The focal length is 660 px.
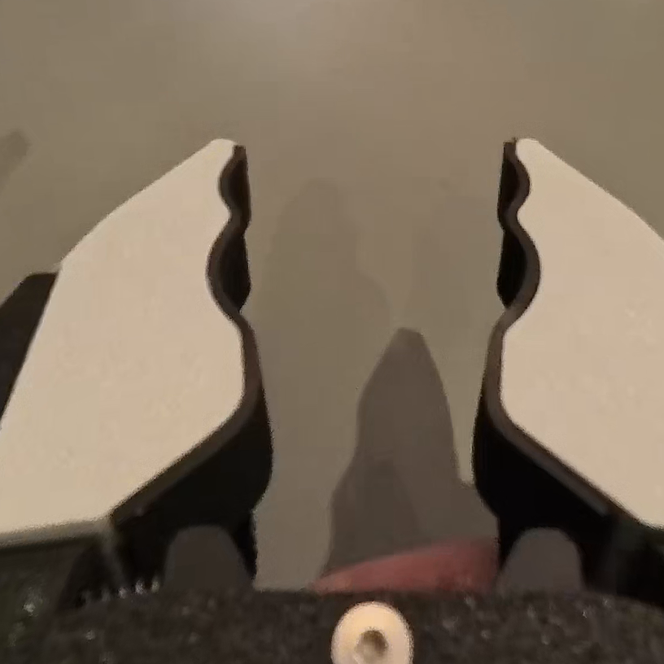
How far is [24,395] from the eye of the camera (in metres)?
0.078

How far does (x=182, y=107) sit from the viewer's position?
0.229m

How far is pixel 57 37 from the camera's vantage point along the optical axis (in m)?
0.250

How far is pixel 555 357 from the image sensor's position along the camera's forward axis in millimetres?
79

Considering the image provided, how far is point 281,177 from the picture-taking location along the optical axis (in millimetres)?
211

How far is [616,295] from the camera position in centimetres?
8.5

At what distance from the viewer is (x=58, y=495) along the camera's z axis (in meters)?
0.070

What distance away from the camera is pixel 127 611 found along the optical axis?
5.8 centimetres

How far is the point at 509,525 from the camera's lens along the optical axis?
8.1 centimetres
